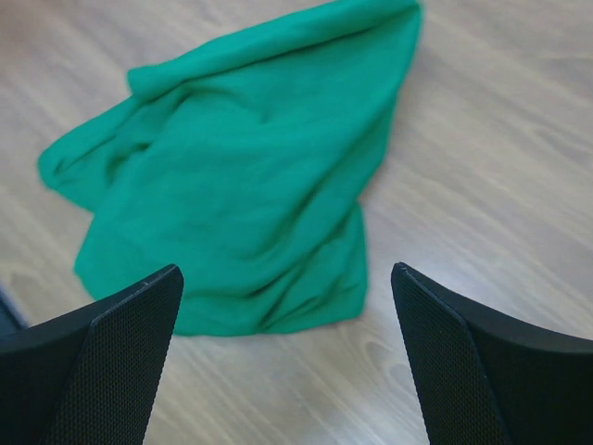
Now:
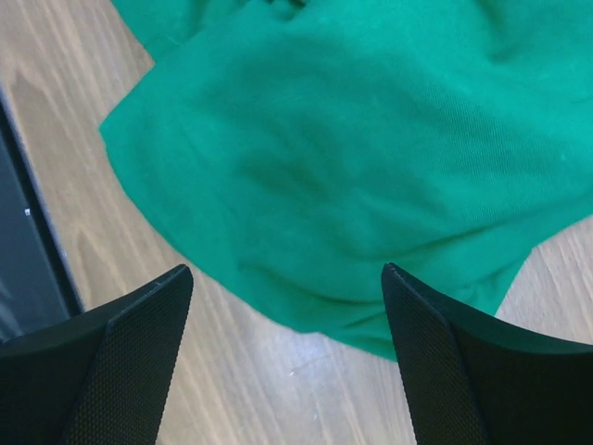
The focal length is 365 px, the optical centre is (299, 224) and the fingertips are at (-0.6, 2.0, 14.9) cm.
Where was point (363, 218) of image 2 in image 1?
[238, 230]
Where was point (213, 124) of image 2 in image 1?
[135, 222]
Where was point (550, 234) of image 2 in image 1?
[357, 189]
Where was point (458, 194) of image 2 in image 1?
[275, 189]
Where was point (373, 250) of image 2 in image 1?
[256, 247]
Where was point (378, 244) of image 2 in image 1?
[256, 241]
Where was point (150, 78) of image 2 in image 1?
[94, 221]
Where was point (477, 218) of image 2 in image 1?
[294, 196]
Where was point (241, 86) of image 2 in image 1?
[140, 194]
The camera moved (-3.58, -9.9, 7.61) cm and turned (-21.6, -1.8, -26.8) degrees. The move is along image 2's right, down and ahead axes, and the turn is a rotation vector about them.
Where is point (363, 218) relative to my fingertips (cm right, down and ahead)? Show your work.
In image 1: (238, 230)
Lens distortion: small
Without the rotation = (238, 230) rotated by (21.6, 1.8, 26.8) degrees = (283, 63)
Disparity in y = 63 − 218 = -155 px
Pixels from centre = 63 − 224 = -161 px
Depth = (focal length × move down − pixels from centre × move ahead) ÷ disparity = (365 × (-9.9) − (-161) × 7.61) ÷ (-155) = (-3613.5 − (-1225.21)) ÷ (-155) = -2388.29 ÷ (-155) = 15.4 cm
Right of the camera = (x − centre x) × depth ÷ focal length = (363 − 299) × 15.4 ÷ 365 = 2.7 cm
Down from the camera = (y − centre y) × depth ÷ focal length = (218 − 224) × 15.4 ÷ 365 = -0.3 cm
From the fingertips = (right, down, depth) − fingertips = (2.7, -0.3, 15.4) − (-0.6, 2.0, 14.9) = (3.3, -2.3, 0.5) cm
If I closed now, would that point be between the fingertips? no
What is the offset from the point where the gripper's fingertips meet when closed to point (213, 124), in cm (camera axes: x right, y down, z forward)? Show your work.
In image 1: (135, 222)
Lens distortion: small
Without the rotation = (135, 222) rotated by (21.6, 1.8, 26.8) degrees = (184, 1)
Disparity in y = 1 − 124 = -123 px
Pixels from centre = 1 − 224 = -223 px
Depth = (focal length × move down − pixels from centre × move ahead) ÷ disparity = (365 × (-9.9) − (-223) × 7.61) ÷ (-123) = (-3613.5 − (-1697.03)) ÷ (-123) = -1916.47 ÷ (-123) = 15.6 cm
Right of the camera = (x − centre x) × depth ÷ focal length = (213 − 299) × 15.6 ÷ 365 = -3.7 cm
Down from the camera = (y − centre y) × depth ÷ focal length = (124 − 224) × 15.6 ÷ 365 = -4.3 cm
From the fingertips = (right, down, depth) − fingertips = (-3.7, -4.3, 15.6) − (-0.6, 2.0, 14.9) = (-3.1, -6.3, 0.7) cm
If I closed now, would that point be between the fingertips? no
